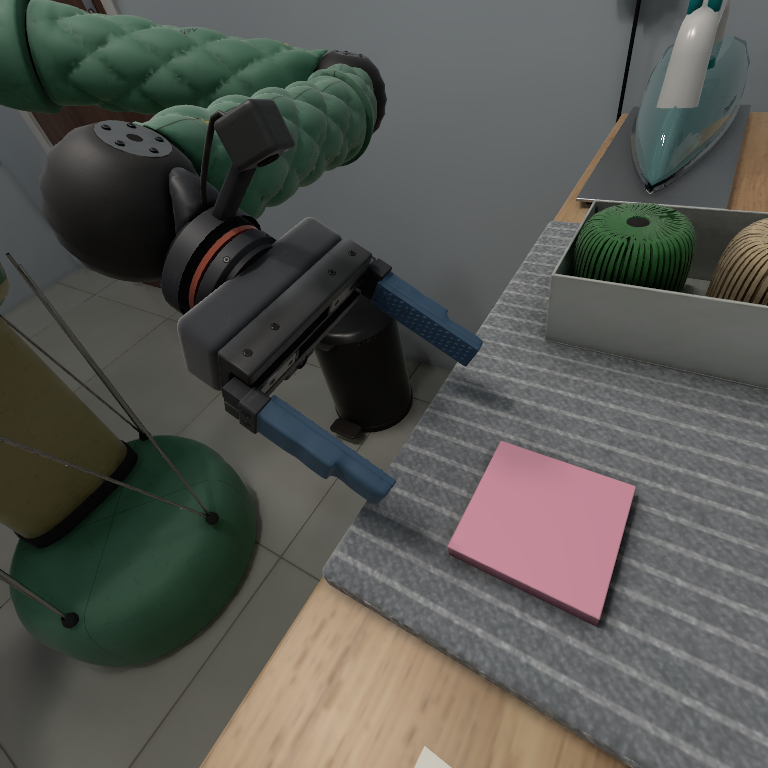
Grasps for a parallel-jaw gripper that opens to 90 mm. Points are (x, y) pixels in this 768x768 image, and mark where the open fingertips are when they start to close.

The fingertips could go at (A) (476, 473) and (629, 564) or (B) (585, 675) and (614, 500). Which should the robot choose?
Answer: A

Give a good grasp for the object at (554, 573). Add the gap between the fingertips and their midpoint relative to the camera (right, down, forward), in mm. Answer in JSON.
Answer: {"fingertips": [[465, 492], [632, 560]], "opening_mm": 90, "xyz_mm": [86, 76, 248]}

